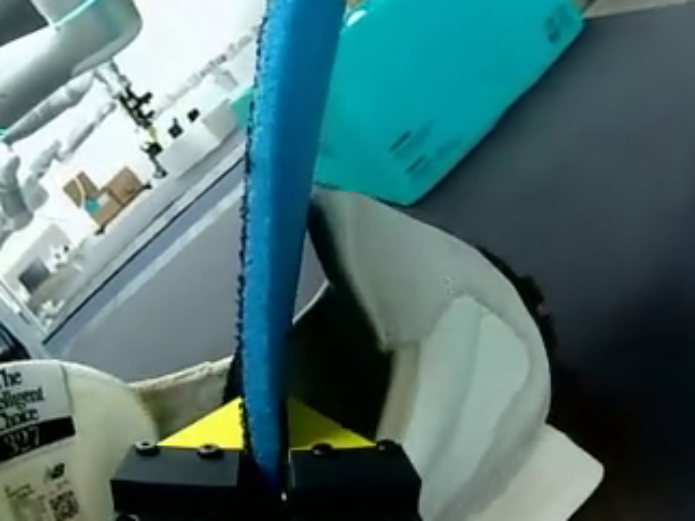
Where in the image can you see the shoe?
(465, 373)

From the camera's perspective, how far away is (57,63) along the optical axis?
415 millimetres

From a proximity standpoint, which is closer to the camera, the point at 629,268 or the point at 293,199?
the point at 293,199

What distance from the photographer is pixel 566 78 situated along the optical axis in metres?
0.34

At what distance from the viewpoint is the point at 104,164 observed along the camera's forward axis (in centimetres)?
388.0

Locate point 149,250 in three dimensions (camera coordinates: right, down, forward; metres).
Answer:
(-0.522, -0.023, 1.117)

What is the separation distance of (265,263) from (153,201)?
2.02 m

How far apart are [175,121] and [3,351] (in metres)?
2.48

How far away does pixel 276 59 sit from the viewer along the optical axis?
61 mm

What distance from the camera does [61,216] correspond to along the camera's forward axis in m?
3.83

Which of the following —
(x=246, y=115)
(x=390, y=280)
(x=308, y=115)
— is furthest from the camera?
(x=246, y=115)

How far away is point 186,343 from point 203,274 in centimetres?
15.3

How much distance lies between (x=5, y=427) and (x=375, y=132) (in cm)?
29.1

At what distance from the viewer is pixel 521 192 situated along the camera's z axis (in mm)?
276

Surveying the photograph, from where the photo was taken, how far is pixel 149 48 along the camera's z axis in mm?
3929

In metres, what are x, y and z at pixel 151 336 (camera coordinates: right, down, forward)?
(-0.232, 0.095, 0.502)

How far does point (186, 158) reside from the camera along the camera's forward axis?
1.85m

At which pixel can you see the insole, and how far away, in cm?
[304,72], 6.2 cm

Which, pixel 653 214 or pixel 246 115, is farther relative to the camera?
pixel 246 115
